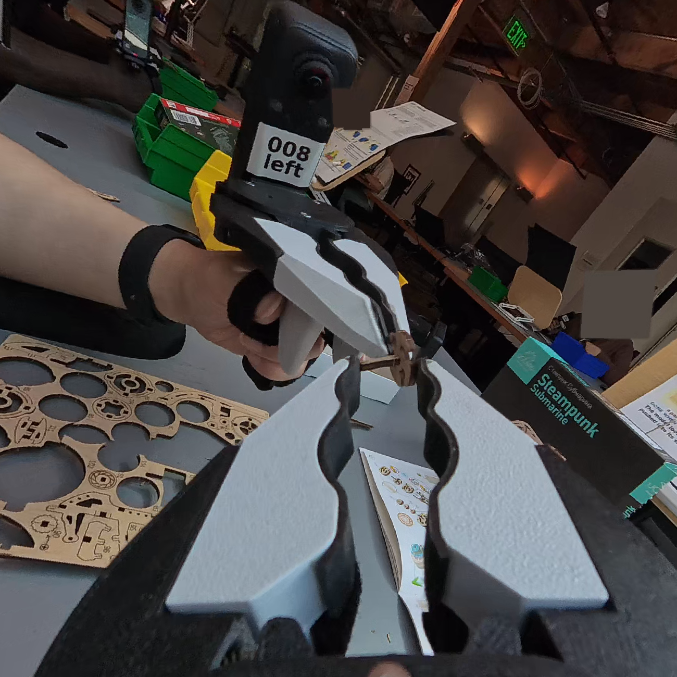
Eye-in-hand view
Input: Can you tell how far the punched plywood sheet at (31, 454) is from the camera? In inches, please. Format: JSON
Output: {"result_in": 9.8}
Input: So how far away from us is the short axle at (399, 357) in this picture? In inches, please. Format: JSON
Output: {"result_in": 6.2}
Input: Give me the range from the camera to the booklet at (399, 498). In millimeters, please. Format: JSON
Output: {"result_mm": 352}
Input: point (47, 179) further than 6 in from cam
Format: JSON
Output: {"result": true}
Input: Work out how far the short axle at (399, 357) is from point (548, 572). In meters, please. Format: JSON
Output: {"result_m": 0.103}
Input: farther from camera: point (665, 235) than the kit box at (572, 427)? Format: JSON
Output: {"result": true}
